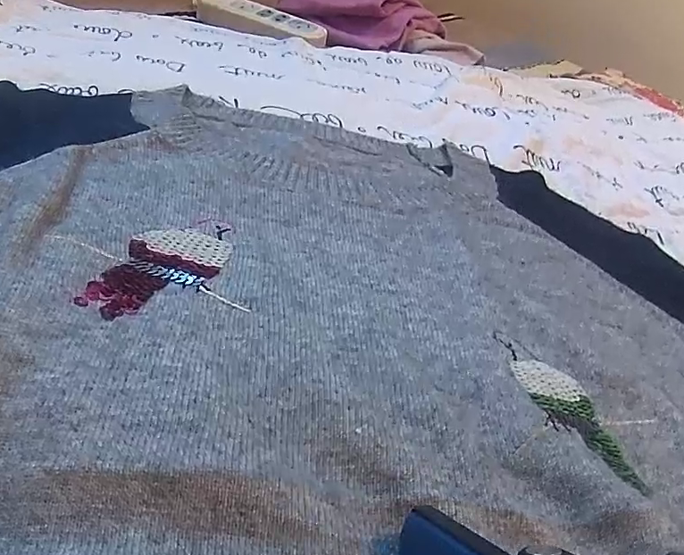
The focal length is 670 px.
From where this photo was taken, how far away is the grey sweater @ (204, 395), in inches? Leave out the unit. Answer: 6.7
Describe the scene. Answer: A grey knitted garment with dark sleeves is spread out on white fabric printed with cursive writing. Its front has two embroidered designs, one white and dark red, the other white and green. Behind it are a pale object with buttons and some pink cloth.
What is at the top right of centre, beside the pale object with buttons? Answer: It is a crumpled piece of pink or purplish cloth.
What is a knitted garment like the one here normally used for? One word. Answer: Wearing
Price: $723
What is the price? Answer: $723
